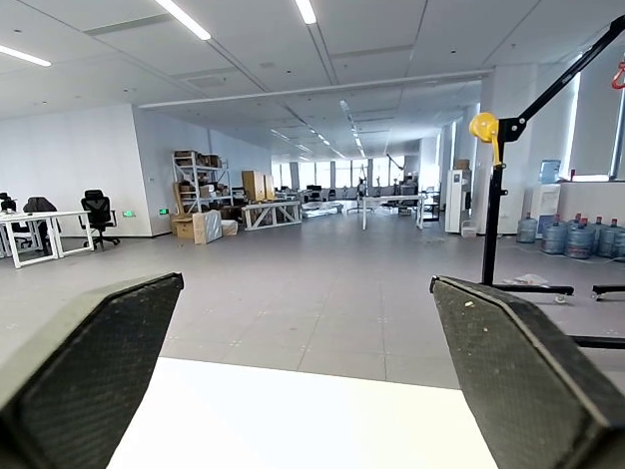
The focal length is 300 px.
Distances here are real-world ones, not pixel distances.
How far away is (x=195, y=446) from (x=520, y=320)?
0.399 metres

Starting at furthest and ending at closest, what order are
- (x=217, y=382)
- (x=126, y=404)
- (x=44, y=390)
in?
(x=217, y=382) > (x=126, y=404) > (x=44, y=390)

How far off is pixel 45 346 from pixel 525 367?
0.093 m

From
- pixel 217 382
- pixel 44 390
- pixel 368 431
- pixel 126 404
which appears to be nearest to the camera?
pixel 44 390

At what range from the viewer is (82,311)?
6.4 cm

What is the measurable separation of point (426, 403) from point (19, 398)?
444mm

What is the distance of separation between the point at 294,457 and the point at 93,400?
13.04 inches

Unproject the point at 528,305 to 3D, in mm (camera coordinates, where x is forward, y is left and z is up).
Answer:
(67, -49, -16)

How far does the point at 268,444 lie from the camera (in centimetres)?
33.5

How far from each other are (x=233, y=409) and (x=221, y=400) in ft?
0.090

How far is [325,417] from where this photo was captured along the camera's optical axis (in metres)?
0.372

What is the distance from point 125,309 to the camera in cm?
7.2

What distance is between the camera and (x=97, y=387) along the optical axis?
6.3 centimetres

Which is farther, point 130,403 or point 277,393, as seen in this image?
point 277,393

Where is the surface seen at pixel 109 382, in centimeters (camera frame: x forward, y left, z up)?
(6.6, 4.6, -3.3)

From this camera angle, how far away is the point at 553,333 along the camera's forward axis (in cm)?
6.0

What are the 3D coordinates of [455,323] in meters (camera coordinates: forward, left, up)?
(0.085, -0.041, -0.026)

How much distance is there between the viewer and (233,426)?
36.3cm

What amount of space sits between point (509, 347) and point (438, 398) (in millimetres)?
410

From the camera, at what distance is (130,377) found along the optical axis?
0.074 m

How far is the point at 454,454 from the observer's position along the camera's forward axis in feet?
1.020

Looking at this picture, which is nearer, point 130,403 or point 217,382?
point 130,403
